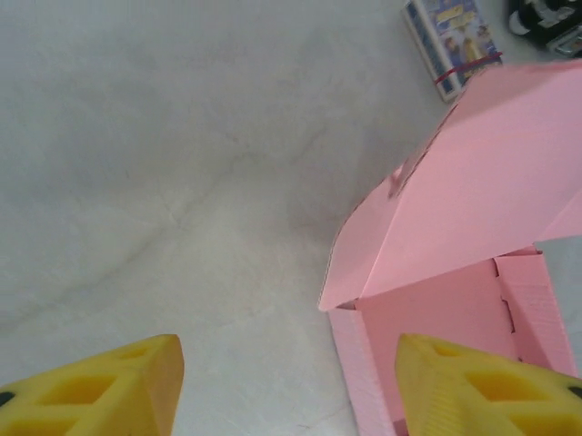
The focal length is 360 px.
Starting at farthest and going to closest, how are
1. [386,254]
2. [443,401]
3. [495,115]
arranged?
[386,254]
[495,115]
[443,401]

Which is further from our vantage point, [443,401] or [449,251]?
[449,251]

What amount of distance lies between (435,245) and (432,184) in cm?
6.0

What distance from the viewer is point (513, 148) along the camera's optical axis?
141mm

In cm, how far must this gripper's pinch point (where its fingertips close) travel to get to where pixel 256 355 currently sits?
14.1

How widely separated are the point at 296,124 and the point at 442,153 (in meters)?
0.142

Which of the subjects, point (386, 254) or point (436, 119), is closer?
point (386, 254)

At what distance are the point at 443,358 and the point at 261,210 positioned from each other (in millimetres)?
174

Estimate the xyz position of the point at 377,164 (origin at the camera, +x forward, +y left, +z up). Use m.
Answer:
(0.267, -0.069, 0.041)

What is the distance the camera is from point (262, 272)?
0.232 m

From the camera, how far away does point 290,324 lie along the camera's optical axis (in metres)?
0.232

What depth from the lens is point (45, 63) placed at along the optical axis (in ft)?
0.697

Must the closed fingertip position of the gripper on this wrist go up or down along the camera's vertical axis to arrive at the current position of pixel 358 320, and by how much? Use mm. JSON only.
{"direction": "down", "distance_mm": 22}

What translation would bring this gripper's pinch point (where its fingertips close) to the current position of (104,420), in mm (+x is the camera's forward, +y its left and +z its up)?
(-36, 30, 3)

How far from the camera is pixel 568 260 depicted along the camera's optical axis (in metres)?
0.308

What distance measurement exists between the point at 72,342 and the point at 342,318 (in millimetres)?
155

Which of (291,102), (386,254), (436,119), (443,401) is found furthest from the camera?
(436,119)

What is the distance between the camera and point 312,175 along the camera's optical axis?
0.251 meters

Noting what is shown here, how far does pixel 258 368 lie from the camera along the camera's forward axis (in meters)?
0.223

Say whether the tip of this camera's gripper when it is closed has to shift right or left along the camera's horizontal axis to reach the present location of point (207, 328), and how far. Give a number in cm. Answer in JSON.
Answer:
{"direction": "left", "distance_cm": 4.8}

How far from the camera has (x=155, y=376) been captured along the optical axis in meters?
0.077

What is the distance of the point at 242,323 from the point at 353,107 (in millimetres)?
175

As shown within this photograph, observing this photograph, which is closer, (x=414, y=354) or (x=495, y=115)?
(x=414, y=354)

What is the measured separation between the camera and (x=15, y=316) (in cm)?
19.1

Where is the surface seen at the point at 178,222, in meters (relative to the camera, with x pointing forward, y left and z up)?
(0.221, 0.066, -0.002)

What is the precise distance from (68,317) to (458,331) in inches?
10.34

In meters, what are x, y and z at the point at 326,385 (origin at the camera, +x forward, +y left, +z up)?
(0.233, -0.026, -0.109)
